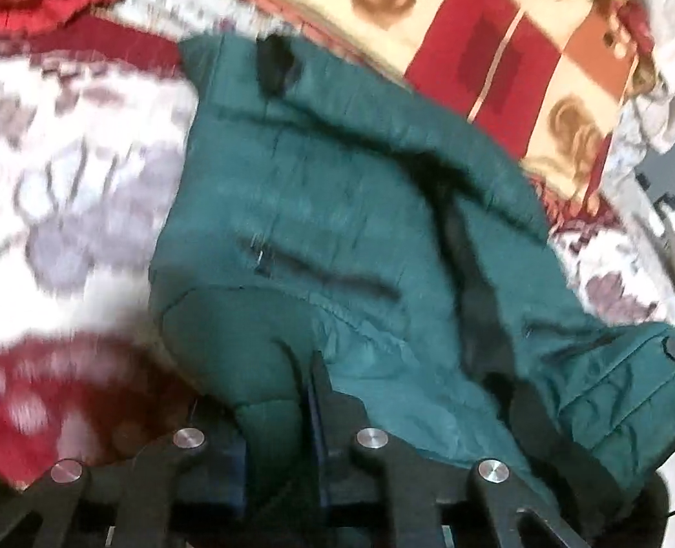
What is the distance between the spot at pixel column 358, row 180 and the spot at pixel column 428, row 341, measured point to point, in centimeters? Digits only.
14.2
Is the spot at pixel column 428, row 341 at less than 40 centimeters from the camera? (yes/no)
yes
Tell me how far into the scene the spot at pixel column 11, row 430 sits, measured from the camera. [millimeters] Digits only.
139
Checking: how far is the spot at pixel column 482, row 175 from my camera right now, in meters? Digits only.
0.403
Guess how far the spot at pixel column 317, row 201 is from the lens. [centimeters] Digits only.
27.5
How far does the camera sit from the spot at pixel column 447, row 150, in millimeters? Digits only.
365
